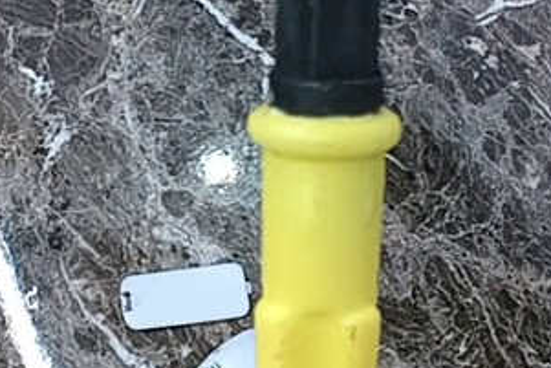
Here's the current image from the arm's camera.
Question: the small white battery cover near <207, 293>, width
(Unit: cm) Don't use digits.
Answer: three centimetres

Question: What is the true length of the small white battery cover near <207, 293>, not its size in pixels? (Unit: cm) Don't use digits.
Answer: six centimetres

Question: What's the distance from my viewpoint to the small white battery cover near <207, 293>? (Unit: cm) Don't use digits.
Answer: twenty-nine centimetres

